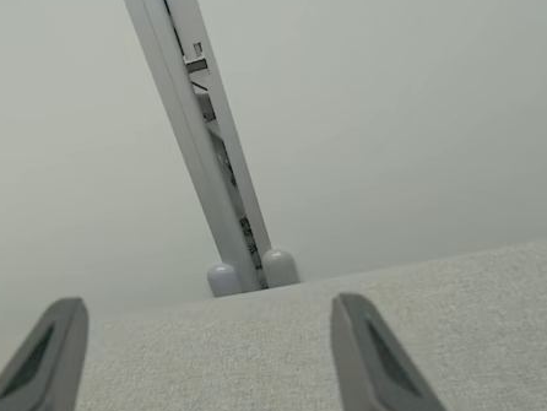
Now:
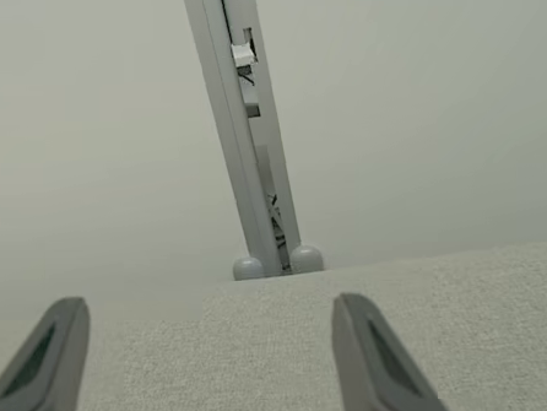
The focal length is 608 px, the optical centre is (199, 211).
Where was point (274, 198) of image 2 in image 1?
[239, 199]
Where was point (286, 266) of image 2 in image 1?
[259, 270]
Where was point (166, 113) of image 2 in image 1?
[125, 127]
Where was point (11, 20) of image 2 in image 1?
out of view
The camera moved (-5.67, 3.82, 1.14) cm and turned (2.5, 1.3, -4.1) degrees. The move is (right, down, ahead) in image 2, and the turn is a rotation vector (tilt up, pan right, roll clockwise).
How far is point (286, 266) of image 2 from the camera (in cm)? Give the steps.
Same point in image 1: (259, 270)
Lens distortion: small
With the camera's turn undone = (259, 270) rotated by (-2.5, -1.3, 4.1) degrees = (240, 300)
Shift in x = 240 - 286 = -46 px
Pixels from centre = 240 - 199 = 41 px
Depth = (focal length * move right - pixels from centre * move ahead) / shift = (608 * (-5.67) - 41 * 1.14) / (-46) = (-3447.36 - 46.74) / (-46) = -3494.1 / (-46) = 76.0 cm
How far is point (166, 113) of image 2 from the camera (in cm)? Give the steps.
Same point in image 1: (125, 127)
Lens distortion: small
With the camera's turn undone = (125, 127) rotated by (-2.5, -1.3, 4.1) degrees = (117, 148)
Shift in x = 117 - 166 = -49 px
Pixels from centre = 117 - 199 = -82 px
Depth = (focal length * move right - pixels from centre * move ahead) / shift = (608 * (-5.67) - (-82) * 1.14) / (-49) = (-3447.36 - (-93.48)) / (-49) = -3353.88 / (-49) = 68.4 cm
